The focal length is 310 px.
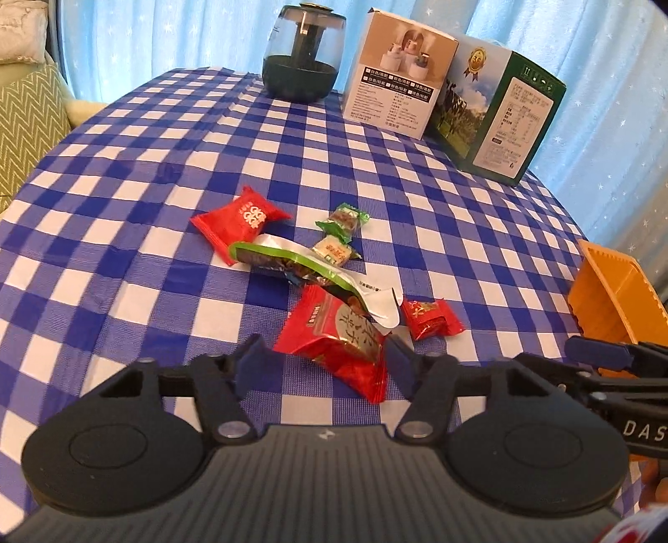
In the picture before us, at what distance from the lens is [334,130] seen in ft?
1.306

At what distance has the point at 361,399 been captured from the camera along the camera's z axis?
0.167m

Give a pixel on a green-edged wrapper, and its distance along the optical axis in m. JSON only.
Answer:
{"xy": [301, 267], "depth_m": 0.190}

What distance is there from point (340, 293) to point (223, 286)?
0.248 ft

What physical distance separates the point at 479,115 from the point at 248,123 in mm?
315

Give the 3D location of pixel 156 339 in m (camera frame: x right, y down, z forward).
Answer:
(-0.098, 0.044, 0.158)

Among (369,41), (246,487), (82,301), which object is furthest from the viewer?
(369,41)

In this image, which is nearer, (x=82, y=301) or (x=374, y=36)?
(x=82, y=301)

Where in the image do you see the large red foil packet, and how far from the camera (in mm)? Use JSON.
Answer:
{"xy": [334, 338], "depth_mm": 151}

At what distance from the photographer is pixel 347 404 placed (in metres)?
0.163

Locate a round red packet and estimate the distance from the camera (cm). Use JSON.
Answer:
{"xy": [240, 217], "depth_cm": 21.3}

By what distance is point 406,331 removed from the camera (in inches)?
8.05

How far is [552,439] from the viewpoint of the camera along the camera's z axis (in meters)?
0.046

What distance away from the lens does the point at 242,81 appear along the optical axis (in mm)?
486

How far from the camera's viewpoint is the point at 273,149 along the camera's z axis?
12.70 inches

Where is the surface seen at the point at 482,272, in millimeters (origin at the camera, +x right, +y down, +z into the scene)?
(150, 7, 272)

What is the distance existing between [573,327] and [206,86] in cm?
62.7

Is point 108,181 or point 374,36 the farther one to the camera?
point 374,36

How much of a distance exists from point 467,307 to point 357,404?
0.130 m

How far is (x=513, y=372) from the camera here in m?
0.080
